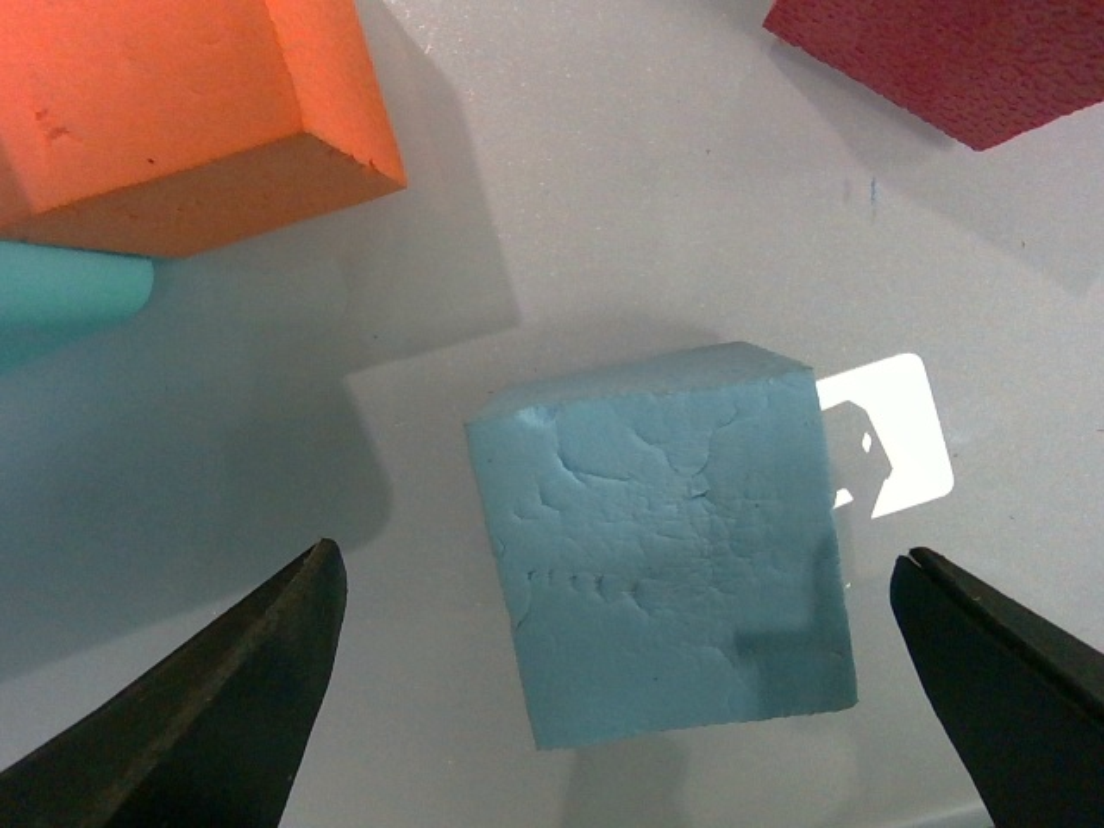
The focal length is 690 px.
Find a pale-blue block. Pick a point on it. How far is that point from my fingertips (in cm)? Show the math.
Where the fingertips would meet: at (611, 569), depth ≈ 10.2 cm
Pale-blue block: at (663, 551), depth ≈ 11.1 cm
Ahead = object depth - fingertip depth = 11.1 - 10.2 = 0.9 cm
Right of the fingertips ≈ 0.9 cm
Down from the fingertips ≈ -0.1 cm
Distance = sqrt(ahead^2 + right^2 + down^2) = sqrt(0.9^2 + 0.9^2 + (-0.1)^2) = 1.3 cm
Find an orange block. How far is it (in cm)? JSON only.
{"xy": [171, 102], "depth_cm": 11.0}
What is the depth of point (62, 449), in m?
0.181
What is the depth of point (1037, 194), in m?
0.158
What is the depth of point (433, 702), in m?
0.184
